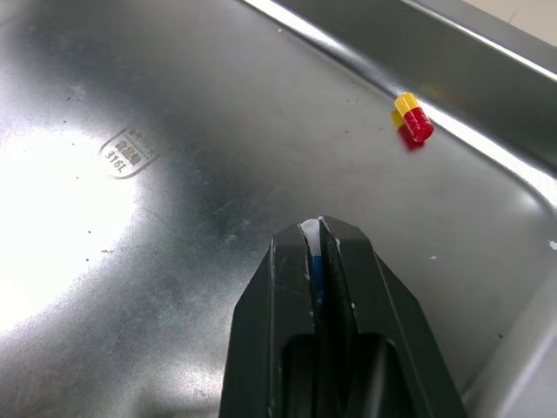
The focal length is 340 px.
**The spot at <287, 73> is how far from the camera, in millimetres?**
135 mm

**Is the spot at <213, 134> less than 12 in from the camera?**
Yes

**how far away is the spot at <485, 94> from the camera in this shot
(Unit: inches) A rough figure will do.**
4 in

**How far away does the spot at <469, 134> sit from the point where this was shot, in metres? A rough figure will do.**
0.12 m

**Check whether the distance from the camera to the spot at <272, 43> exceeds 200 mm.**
No

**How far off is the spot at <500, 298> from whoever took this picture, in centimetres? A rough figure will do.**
10 cm

